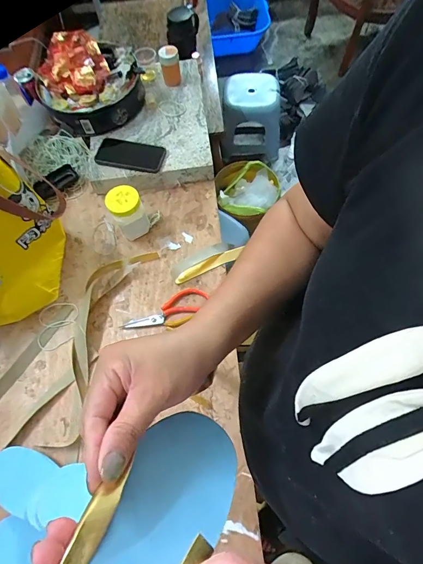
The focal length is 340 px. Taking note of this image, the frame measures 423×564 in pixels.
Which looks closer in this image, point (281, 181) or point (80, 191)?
point (80, 191)

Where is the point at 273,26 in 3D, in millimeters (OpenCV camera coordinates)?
(388, -1587, 2133)

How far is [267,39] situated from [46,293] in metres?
2.206

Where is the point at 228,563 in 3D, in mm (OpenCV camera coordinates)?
(10, 168, 205)

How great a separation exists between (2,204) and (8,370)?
329 mm

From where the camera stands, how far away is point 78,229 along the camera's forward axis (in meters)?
0.820

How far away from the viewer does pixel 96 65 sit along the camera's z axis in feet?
2.809

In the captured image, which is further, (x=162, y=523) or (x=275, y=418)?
(x=275, y=418)

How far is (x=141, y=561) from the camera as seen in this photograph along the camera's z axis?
20.3 cm

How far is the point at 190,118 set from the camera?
89.2 centimetres

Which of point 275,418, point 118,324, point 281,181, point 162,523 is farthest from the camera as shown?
point 281,181

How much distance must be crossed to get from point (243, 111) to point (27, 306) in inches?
48.86

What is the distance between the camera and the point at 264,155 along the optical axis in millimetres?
1722

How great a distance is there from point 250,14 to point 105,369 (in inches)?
100.22

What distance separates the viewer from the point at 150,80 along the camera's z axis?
0.927 metres

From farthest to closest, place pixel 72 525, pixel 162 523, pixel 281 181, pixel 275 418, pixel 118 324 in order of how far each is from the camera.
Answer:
pixel 281 181, pixel 118 324, pixel 275 418, pixel 162 523, pixel 72 525

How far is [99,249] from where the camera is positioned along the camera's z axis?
0.796 m

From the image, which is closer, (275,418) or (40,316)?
(275,418)

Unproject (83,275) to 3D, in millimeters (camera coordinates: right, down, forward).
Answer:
(-292, -14, 781)

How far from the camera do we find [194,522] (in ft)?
0.777

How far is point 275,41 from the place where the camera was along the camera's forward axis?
2142mm

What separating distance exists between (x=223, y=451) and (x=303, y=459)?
0.064 meters

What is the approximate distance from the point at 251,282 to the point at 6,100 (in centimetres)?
91.5
